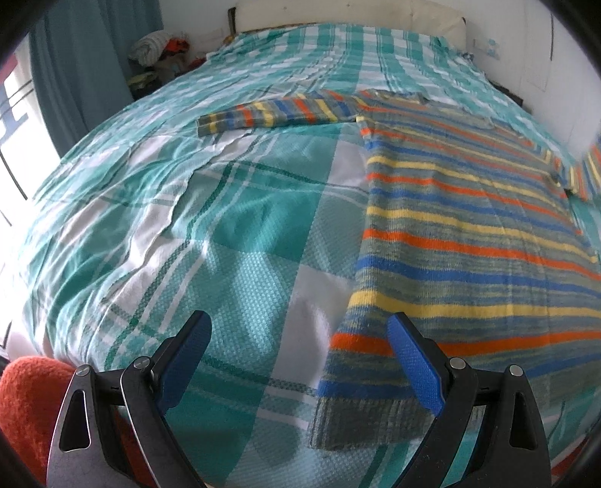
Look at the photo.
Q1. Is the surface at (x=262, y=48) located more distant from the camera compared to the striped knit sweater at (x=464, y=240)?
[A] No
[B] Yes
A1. B

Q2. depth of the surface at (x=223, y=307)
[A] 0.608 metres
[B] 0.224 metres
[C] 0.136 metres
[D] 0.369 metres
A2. C

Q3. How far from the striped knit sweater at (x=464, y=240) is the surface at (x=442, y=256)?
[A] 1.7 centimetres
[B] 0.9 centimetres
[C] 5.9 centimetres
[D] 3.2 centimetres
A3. D

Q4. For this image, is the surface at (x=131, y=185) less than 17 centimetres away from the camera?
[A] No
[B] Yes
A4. A

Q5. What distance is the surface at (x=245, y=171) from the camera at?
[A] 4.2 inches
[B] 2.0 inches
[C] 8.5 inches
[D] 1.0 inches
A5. C

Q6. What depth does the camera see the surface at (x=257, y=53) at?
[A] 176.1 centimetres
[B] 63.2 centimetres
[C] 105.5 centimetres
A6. C

